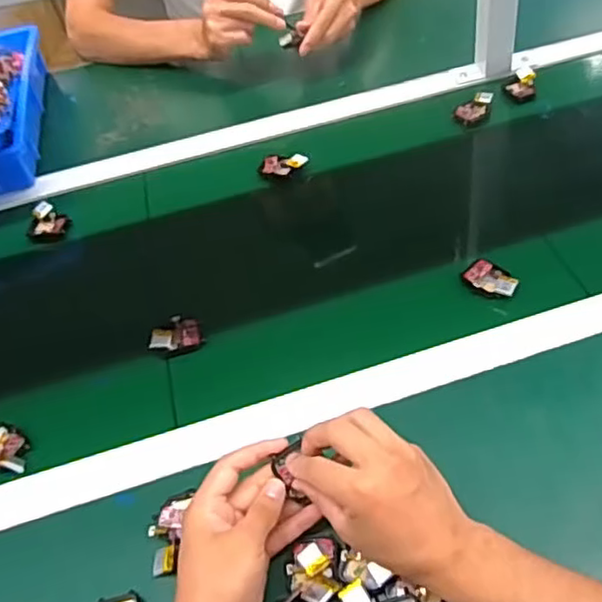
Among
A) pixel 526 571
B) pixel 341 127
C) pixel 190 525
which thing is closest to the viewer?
pixel 526 571

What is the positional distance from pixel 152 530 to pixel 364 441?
0.194 meters

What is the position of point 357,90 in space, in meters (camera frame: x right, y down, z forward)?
(0.088, -0.306, 0.900)

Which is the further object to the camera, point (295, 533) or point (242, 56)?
point (242, 56)

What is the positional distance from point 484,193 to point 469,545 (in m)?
0.677

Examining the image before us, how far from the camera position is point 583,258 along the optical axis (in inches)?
23.46

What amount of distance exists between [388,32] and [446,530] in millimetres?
827

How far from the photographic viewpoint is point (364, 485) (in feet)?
1.252

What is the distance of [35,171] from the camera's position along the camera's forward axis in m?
0.839

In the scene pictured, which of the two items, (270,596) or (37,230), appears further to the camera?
(37,230)

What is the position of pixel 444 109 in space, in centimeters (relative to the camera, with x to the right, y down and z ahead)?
(19.1, -25.1, 79.7)

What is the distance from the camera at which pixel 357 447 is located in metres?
0.400

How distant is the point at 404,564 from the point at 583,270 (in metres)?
0.356

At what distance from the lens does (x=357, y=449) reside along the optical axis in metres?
0.399

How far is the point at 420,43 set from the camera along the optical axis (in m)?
0.941

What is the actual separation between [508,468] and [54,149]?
70.9cm

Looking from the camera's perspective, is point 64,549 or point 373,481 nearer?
point 373,481

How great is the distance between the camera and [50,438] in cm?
57.7

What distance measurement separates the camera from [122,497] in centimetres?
51.8

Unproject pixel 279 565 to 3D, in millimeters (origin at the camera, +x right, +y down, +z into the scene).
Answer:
(-13, 196, 459)

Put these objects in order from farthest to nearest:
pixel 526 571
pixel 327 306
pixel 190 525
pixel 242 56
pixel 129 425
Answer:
pixel 242 56 > pixel 327 306 > pixel 129 425 > pixel 190 525 > pixel 526 571

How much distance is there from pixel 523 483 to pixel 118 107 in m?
0.749

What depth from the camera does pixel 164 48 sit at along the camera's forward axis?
936mm
